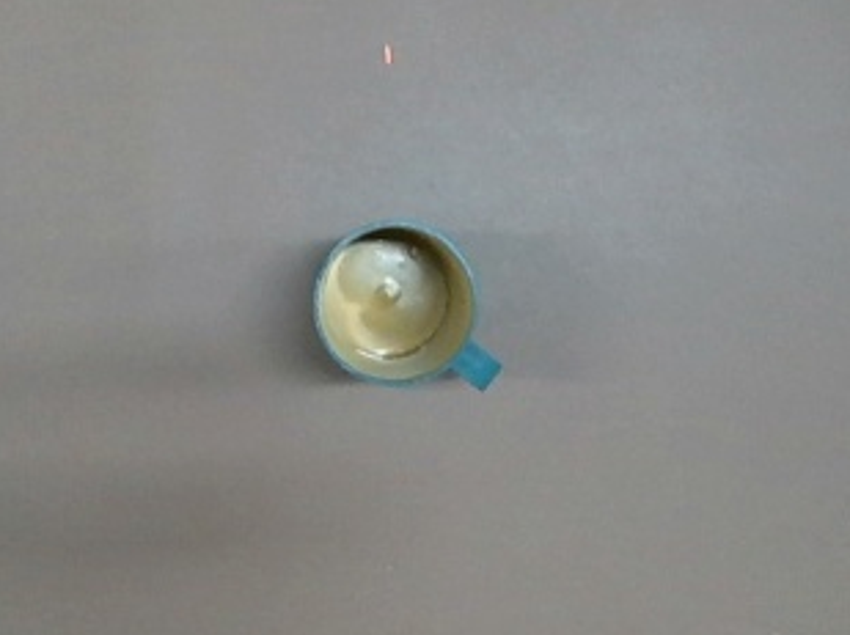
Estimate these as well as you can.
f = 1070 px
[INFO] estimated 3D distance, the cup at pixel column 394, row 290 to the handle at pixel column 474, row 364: 6 centimetres
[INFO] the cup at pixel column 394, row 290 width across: 9 centimetres
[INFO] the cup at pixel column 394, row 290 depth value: 61 centimetres
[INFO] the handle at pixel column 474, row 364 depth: 59 centimetres
